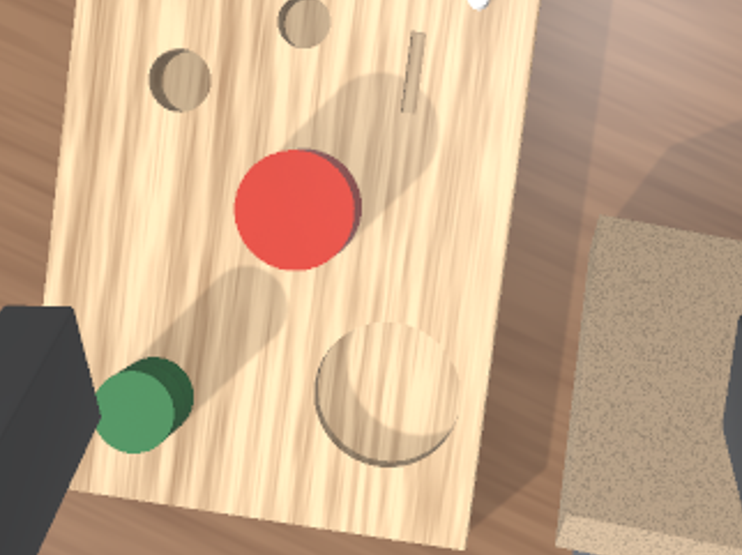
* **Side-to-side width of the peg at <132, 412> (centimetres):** 2.5
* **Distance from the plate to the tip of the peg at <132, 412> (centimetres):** 1.9
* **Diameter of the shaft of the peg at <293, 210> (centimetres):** 3.5
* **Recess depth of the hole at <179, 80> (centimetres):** 1.2
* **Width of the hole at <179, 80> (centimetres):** 1.9
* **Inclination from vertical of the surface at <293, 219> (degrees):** 90
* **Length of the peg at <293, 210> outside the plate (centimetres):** 1.4
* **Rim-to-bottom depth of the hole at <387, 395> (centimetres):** 0.6
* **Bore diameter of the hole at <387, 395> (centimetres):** 4.5
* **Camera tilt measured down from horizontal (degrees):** 78
